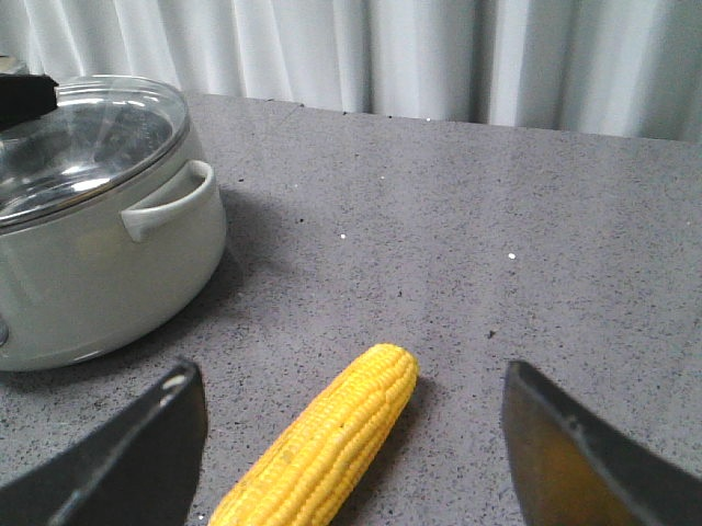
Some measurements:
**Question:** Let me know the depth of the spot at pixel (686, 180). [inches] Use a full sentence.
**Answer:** Looking through the camera, the spot at pixel (686, 180) is about 20.5 in away.

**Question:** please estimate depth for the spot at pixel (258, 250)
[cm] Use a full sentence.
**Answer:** Looking through the camera, the spot at pixel (258, 250) is about 49.6 cm away.

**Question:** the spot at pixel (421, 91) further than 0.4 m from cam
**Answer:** Yes

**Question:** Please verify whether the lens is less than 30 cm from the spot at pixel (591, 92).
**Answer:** No

